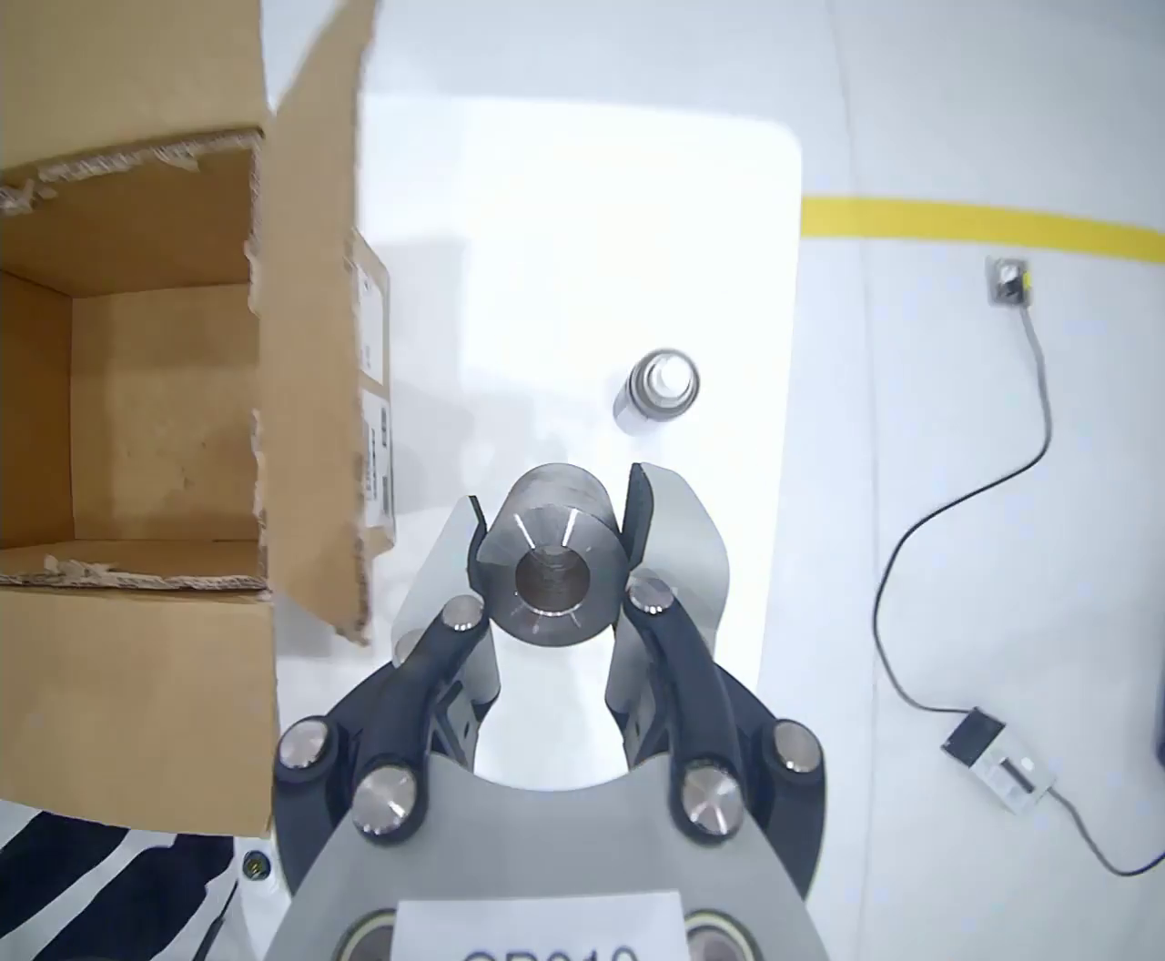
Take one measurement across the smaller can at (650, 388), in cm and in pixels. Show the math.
True span: about 4.2 cm
Endpoints: (631, 369), (678, 416)
Span in the image = sqrt((678 - 631)^2 + (416 - 369)^2) = 66 px
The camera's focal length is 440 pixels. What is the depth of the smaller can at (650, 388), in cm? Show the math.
Depth = focal length * true span / span in the image = 440 * 4.2 / 66 = 28.0 cm
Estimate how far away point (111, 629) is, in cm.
20.3
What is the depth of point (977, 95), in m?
1.01
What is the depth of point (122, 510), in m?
0.36
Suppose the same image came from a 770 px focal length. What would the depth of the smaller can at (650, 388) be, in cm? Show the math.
Depth = focal length * true span / span in the image = 770 * 4.2 / 66 = 49.0 cm
